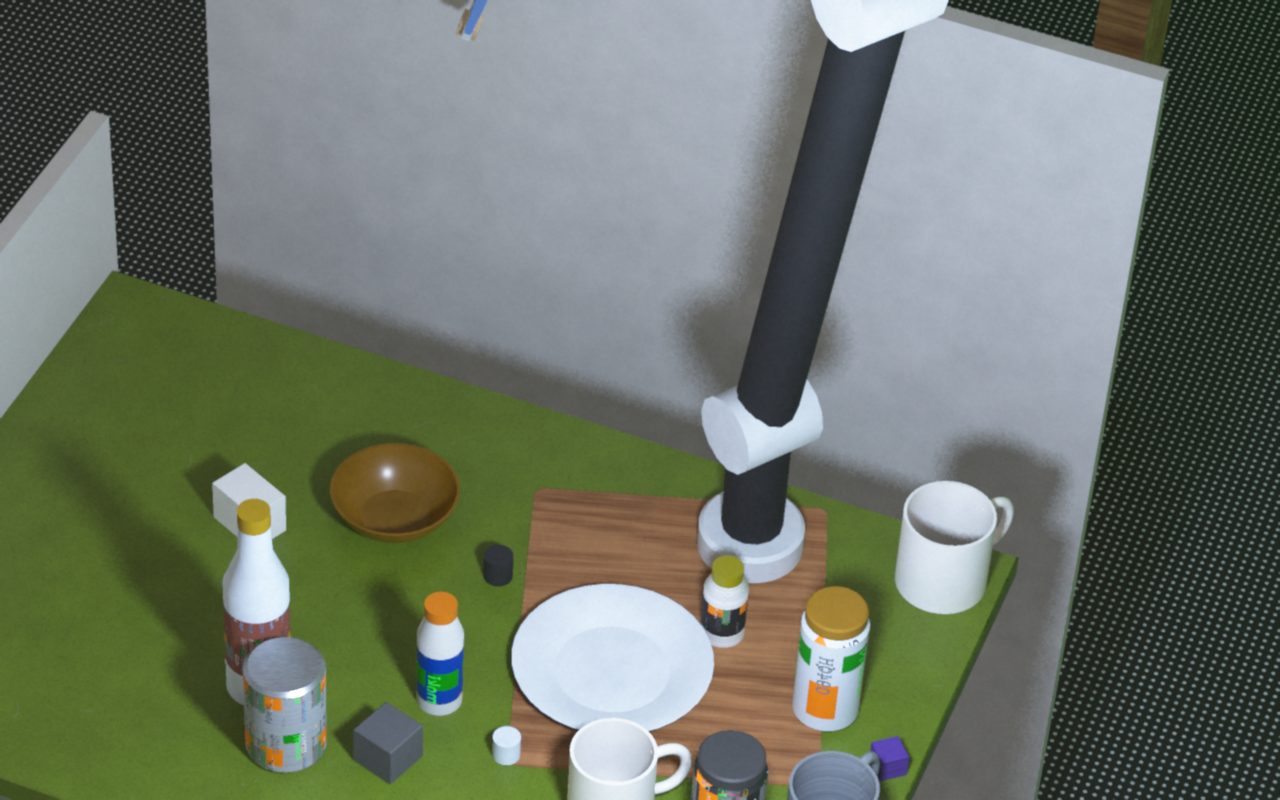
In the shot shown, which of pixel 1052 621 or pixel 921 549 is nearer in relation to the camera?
pixel 921 549

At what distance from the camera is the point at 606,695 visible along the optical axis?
367.5cm

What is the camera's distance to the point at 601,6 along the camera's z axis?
3939 millimetres

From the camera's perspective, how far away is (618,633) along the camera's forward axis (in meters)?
3.731

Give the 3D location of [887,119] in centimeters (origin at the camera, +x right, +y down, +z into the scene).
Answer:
(24.4, -27.6, 389.2)

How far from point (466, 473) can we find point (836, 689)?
481mm

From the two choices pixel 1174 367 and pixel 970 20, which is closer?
pixel 970 20

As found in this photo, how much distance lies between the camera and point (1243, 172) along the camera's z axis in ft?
18.185

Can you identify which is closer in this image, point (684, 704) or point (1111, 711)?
point (684, 704)

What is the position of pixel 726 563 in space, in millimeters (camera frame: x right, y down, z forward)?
(81, 153, 3687)

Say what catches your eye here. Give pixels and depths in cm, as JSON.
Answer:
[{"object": "cube", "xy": [890, 758], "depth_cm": 360.8}, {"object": "mug", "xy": [948, 545], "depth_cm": 383.2}]

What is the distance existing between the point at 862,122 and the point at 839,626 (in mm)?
497

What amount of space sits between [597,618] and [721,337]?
20.89 inches

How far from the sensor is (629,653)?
371.4cm

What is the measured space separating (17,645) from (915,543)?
33.40 inches

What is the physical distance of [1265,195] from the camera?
5510 millimetres

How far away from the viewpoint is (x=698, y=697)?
3.658 m

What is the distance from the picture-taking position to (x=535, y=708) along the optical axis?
366.5 centimetres
